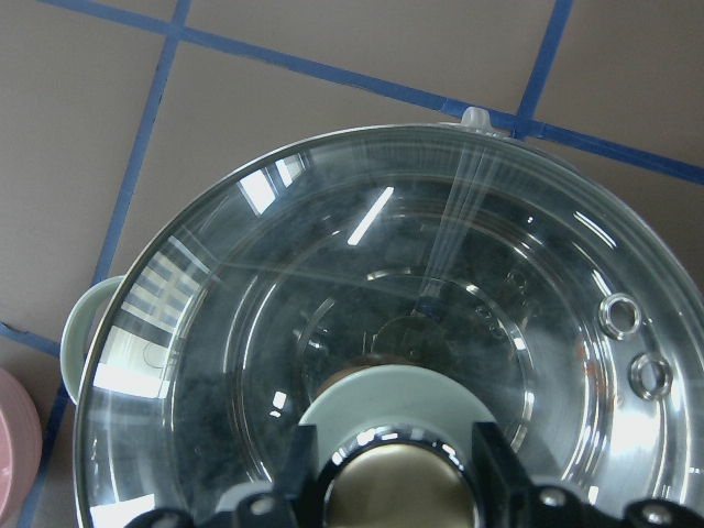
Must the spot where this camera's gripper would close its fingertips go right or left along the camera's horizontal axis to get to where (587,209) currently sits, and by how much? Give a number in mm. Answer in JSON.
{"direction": "right", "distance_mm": 76}

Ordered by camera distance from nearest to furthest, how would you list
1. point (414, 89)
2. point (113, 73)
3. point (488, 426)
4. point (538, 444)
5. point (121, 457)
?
point (488, 426) < point (121, 457) < point (538, 444) < point (414, 89) < point (113, 73)

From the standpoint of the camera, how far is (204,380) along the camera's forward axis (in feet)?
0.793

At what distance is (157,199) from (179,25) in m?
0.120

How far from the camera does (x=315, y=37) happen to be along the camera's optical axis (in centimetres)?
33.3

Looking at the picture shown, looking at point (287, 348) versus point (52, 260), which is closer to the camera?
point (287, 348)

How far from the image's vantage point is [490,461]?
0.132 metres

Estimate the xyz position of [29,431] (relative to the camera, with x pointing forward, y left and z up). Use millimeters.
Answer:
(323, 211, -110)

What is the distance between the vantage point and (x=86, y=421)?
7.66 inches

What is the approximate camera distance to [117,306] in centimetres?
19.5

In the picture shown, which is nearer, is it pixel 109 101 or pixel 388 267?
pixel 388 267

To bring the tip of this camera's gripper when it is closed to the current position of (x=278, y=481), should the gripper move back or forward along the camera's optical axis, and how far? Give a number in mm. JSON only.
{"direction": "back", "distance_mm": 37}

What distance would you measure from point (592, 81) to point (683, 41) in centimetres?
5.7

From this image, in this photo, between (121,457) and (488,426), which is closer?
(488,426)

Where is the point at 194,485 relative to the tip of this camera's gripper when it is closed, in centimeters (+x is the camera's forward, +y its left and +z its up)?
(6.6, 8.4, -4.0)

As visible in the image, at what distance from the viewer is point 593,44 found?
1.014ft

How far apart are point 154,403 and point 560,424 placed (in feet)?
0.629

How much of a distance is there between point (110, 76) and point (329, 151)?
9.10 inches

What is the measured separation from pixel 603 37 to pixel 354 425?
28.6 centimetres

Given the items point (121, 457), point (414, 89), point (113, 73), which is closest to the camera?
point (121, 457)

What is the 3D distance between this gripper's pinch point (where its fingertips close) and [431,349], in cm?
12.2

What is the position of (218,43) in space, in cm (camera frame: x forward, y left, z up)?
(34.2, 9.5, 14.6)

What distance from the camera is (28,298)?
1.176 ft

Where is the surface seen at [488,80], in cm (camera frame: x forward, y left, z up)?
(31.7, -8.1, 11.2)

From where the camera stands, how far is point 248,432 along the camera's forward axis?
0.262 metres

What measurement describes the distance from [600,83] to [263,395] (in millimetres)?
270

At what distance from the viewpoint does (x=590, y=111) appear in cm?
30.9
